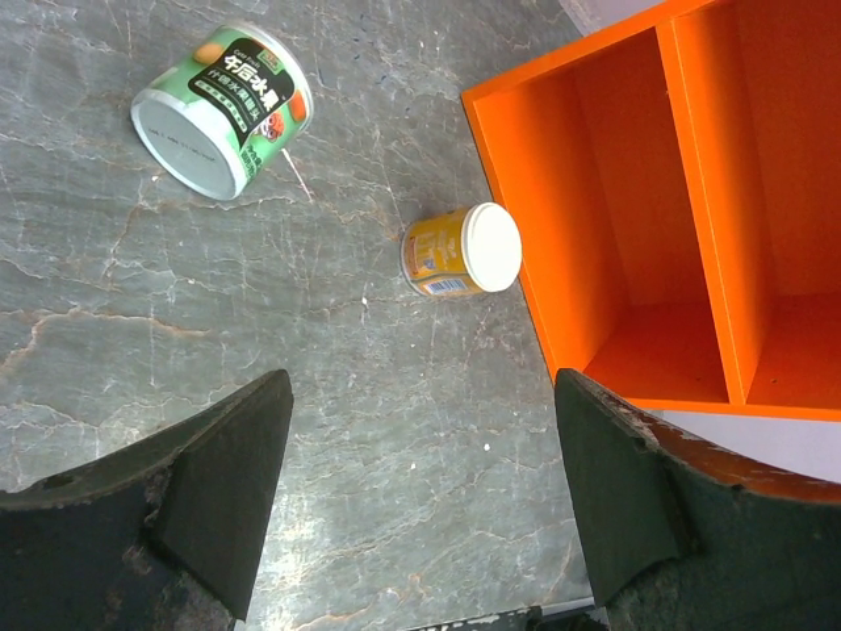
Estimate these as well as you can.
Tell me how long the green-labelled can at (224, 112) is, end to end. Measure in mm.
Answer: 93 millimetres
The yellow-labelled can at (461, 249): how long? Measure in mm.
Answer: 96 millimetres
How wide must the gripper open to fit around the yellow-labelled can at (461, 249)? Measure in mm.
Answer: 63 millimetres
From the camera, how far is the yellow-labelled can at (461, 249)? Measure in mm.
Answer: 367 millimetres
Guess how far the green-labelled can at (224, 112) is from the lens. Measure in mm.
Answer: 242 millimetres
